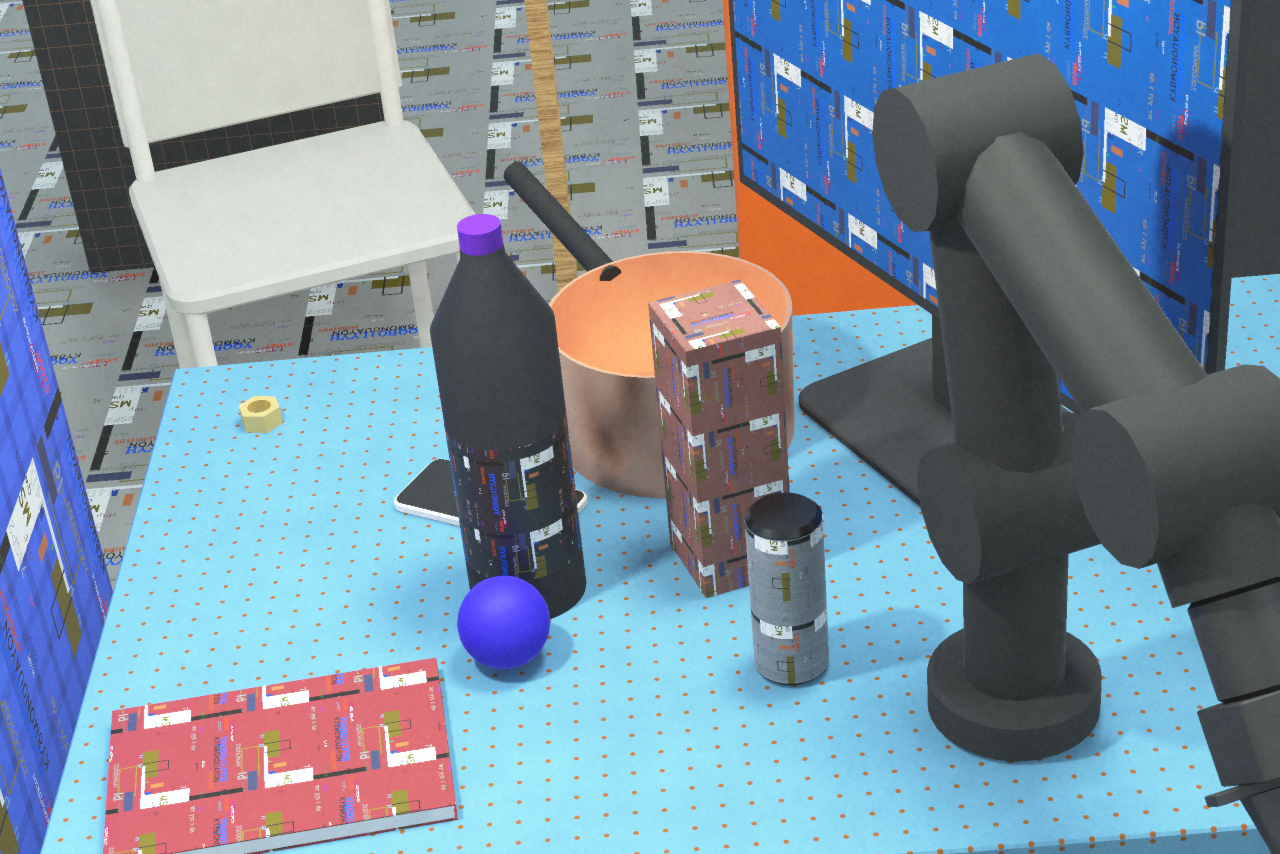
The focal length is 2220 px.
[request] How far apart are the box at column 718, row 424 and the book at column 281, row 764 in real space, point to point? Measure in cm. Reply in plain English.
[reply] About 38 centimeters.
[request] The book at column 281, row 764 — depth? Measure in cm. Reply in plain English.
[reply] Looks like 151 centimeters.
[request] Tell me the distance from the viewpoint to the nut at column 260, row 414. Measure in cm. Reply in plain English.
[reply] It's about 188 centimeters away.
